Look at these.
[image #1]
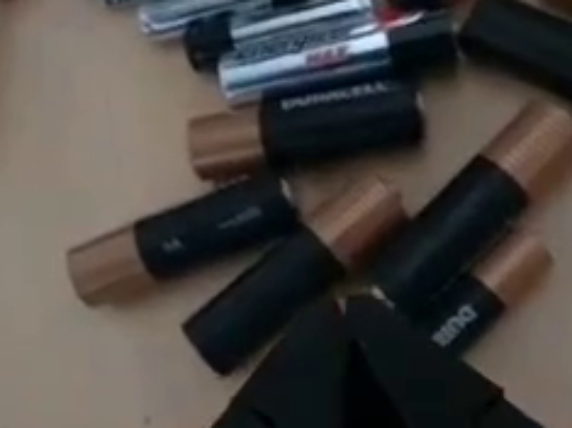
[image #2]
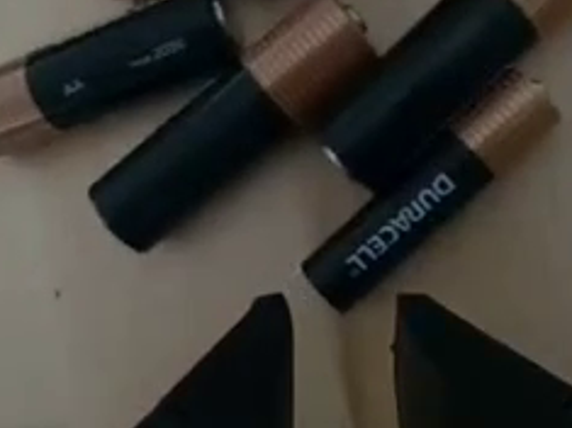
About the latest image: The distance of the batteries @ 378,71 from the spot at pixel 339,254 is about 0.027 m.
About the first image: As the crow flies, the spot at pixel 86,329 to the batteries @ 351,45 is 0.083 m.
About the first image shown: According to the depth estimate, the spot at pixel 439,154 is 0.164 m from the camera.
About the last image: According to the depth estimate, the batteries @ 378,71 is 0.116 m from the camera.
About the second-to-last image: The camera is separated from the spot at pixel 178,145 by 0.179 m.
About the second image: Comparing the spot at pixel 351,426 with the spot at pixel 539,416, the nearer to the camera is the spot at pixel 539,416.
